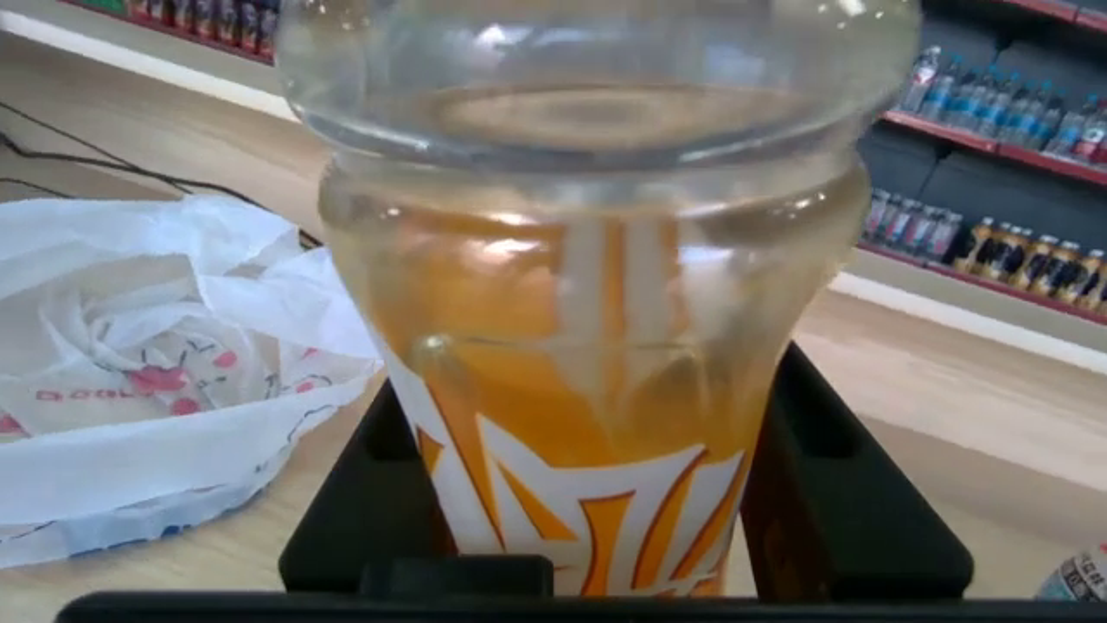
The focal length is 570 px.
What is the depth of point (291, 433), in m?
0.33
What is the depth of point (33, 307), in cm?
39.8
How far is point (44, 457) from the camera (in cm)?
25.3
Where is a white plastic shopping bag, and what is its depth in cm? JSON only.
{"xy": [185, 348], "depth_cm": 41.7}
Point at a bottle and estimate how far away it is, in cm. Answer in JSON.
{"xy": [1069, 130], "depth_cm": 162.1}
